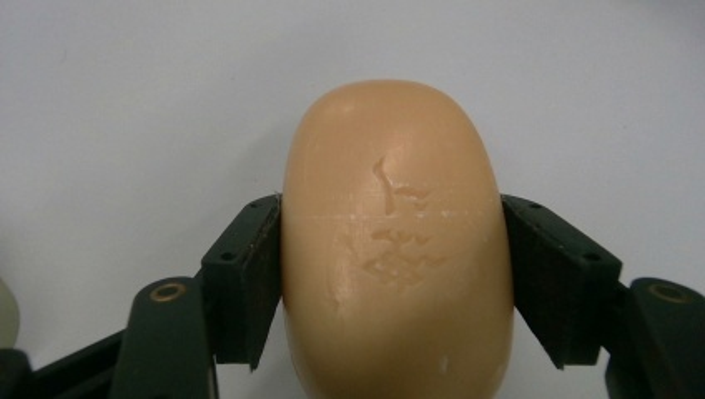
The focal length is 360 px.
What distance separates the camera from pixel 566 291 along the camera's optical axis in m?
0.069

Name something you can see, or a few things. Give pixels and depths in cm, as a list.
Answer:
- soap (396,241): 7.7 cm

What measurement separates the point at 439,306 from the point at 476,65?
13.0 centimetres

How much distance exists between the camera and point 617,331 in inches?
2.55

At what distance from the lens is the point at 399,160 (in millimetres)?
82

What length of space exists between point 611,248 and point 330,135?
0.392 feet

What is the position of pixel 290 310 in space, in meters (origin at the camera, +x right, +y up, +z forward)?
(-0.014, -0.025, 0.081)

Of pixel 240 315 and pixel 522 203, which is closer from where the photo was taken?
pixel 240 315

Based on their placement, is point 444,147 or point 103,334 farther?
point 103,334

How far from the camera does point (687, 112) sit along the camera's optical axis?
0.156 m

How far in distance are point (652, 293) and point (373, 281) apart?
50 mm

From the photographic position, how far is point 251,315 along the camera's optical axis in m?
0.071

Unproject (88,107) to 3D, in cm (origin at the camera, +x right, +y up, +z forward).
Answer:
(-11.6, 4.1, 15.8)

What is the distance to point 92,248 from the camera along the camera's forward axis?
0.136 meters

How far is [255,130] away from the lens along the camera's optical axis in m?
0.153

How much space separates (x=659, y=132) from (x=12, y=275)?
0.867ft

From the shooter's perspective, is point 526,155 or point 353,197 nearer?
point 353,197

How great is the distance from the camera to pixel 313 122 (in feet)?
0.301
